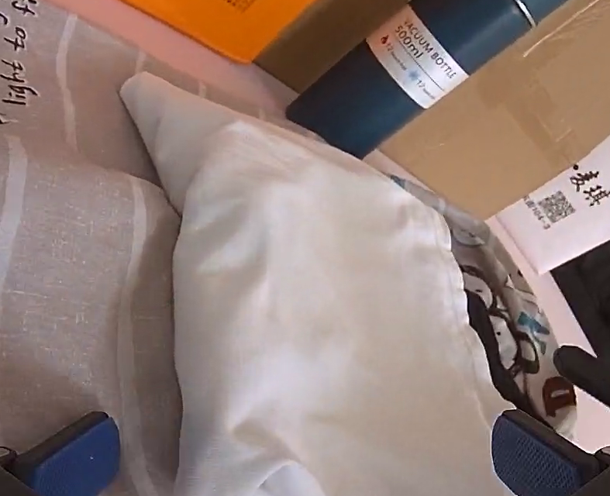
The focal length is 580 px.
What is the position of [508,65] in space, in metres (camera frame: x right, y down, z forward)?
(0.180, -0.164, 0.477)

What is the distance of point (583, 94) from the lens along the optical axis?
537mm

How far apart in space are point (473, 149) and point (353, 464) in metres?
0.43

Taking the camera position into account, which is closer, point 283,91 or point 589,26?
point 283,91

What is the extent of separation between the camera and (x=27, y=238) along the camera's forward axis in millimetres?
135

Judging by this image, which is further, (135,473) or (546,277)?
(546,277)

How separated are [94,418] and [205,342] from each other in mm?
42

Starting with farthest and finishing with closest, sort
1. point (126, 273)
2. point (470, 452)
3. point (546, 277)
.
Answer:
point (546, 277) → point (470, 452) → point (126, 273)

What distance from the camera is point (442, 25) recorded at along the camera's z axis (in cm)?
34.2

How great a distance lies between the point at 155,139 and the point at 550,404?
287mm

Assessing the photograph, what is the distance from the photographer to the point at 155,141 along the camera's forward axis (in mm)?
225

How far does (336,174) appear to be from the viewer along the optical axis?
0.28 metres

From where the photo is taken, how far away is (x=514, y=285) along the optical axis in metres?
0.40

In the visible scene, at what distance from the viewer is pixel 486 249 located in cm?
42.5

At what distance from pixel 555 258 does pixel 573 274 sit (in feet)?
3.31

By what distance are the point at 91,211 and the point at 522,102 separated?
0.48 m

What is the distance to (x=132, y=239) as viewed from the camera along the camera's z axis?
0.548 ft

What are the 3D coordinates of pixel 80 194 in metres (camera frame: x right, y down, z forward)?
(-0.063, -0.016, 0.154)

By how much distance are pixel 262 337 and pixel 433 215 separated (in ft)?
0.81

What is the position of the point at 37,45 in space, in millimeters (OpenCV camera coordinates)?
(-115, -88, 220)

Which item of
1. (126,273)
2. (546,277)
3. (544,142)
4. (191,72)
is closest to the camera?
(126,273)

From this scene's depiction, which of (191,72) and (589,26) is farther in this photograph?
(589,26)

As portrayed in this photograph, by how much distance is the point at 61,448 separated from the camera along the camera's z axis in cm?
10.2
